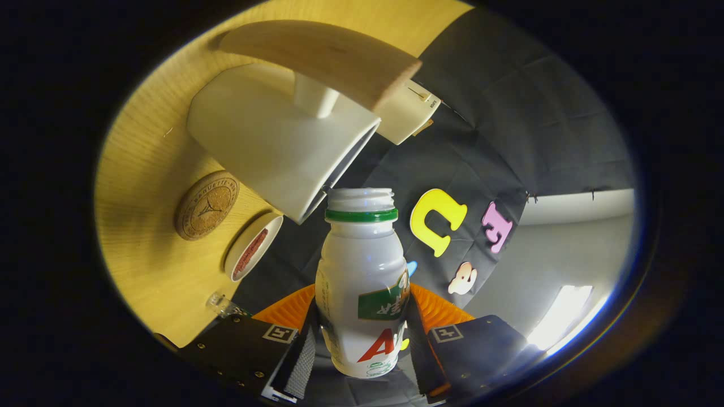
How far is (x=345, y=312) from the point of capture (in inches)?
3.35

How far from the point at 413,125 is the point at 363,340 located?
502mm

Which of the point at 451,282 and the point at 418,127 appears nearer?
the point at 418,127

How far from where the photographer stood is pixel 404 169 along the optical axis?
0.843 m

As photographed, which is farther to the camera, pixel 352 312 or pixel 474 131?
pixel 474 131

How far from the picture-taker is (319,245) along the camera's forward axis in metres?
0.720

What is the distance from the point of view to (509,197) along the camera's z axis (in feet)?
3.493

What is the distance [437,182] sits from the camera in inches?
35.22

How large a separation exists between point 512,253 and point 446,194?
39.33 inches

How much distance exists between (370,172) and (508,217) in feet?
3.576

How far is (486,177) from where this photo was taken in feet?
3.273

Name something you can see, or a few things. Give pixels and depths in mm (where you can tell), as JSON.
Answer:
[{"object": "small white cup", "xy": [252, 247]}, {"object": "yellow wooden table", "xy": [141, 170]}, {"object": "white plastic bottle", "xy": [362, 272], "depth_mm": 86}, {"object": "round cork coaster", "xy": [206, 206], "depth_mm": 100}]

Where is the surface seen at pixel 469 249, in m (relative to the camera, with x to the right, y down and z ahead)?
(0.605, 0.263, 0.950)

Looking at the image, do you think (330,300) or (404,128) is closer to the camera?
(330,300)

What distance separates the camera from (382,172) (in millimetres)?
812

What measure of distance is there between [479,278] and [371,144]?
113.6 cm

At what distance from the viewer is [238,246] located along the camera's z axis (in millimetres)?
225

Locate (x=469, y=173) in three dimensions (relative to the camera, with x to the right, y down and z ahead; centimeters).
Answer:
(60.9, -24.9, 95.8)
